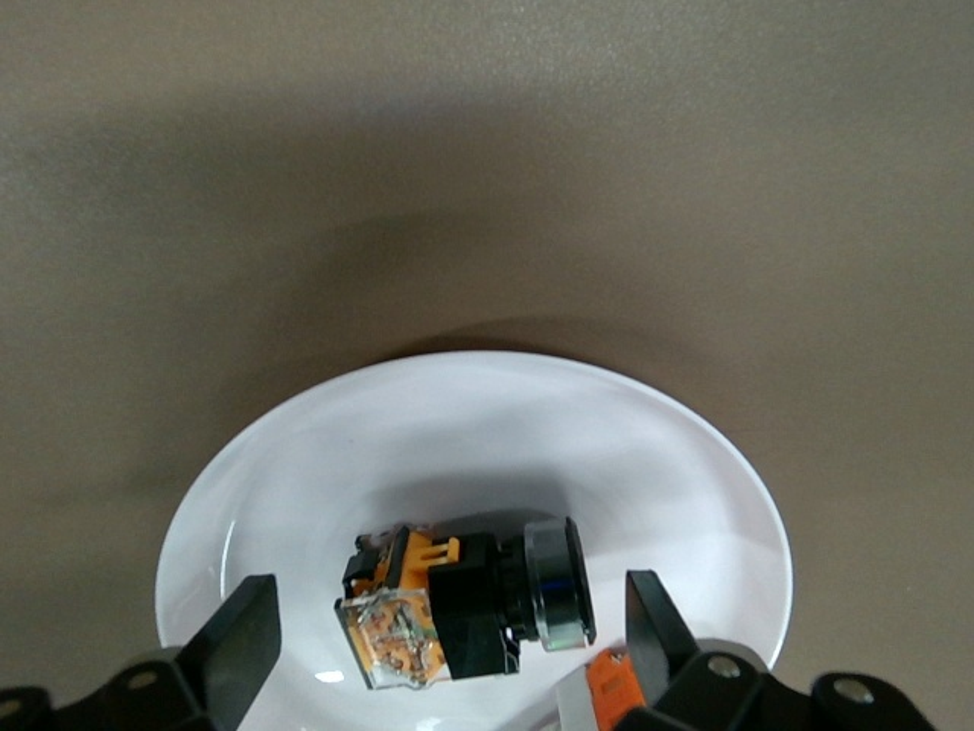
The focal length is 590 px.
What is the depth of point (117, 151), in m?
0.135
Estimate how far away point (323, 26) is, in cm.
12.7
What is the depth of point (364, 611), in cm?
15.5
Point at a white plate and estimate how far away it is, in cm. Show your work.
Pixel: (442, 437)
Opposite edges: (165, 541), (786, 541)
Apparent size = 786 - 165 = 621 px
Physical size ≈ 17.0 cm
Depth = focal length · physical size / apparent size = 590 · 17.0 / 621 = 16.2 cm
